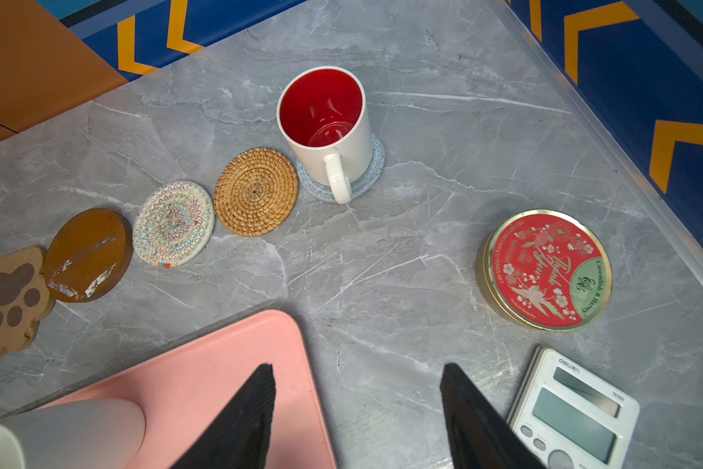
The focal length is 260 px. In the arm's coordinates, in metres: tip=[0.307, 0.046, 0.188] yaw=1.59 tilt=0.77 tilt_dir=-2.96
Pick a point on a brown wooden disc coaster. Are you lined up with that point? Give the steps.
Brown wooden disc coaster: at (88, 255)
Spot straight below the gripper: (386, 334)
Offset right in the image ≈ -0.358 m
Offset up in the image ≈ 0.083 m
Image right, in the arm's axes = (cos(yaw), sin(yaw)) = (cos(1.59), sin(1.59)) = (-0.019, 1.000)
Image up, in the arm's axes = (-sin(yaw), cos(yaw)) = (-1.000, -0.019)
Move = offset right · image right + offset up · image up = -0.358 · (-0.019, 1.000) + 0.083 · (-1.000, -0.019) = (-0.076, -0.360) m
Goal = tip + move = (0.307, 0.046) + (-0.076, -0.360) = (0.231, -0.314) m
Distance to move = √((-0.076)² + (-0.360)²) = 0.368 m
Lined up (within 0.02 m)? 0.368 ≥ 0.02, so no
